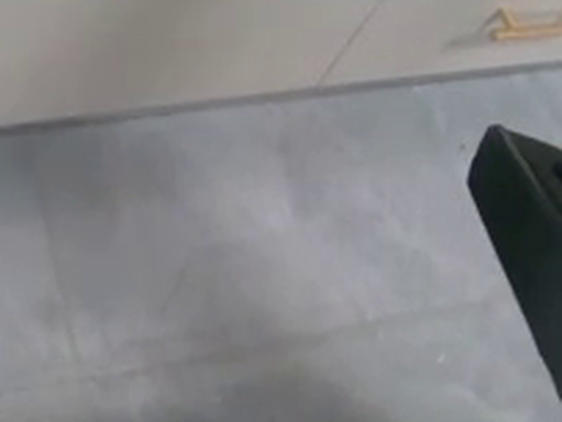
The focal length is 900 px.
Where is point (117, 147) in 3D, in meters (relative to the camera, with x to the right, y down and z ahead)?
(-0.173, -0.066, 0.933)

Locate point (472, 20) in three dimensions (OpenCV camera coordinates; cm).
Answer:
(17.4, -18.1, 91.8)

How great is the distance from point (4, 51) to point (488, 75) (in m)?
0.68

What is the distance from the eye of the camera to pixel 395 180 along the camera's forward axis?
105.0 centimetres

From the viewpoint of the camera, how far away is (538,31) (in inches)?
37.55

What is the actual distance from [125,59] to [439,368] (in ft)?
1.49

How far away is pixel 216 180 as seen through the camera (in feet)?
3.16

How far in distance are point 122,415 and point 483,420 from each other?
369mm

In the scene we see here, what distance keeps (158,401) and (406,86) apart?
50.1 cm

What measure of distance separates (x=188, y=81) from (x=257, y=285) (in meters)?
0.22

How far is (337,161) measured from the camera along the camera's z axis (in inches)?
40.62

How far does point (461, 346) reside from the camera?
0.99 m

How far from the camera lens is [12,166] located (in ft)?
2.88

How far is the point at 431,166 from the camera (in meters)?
1.08

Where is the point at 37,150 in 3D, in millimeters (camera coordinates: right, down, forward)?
(-249, -62, 898)

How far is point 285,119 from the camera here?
1.03 metres

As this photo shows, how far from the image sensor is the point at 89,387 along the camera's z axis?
0.81 metres
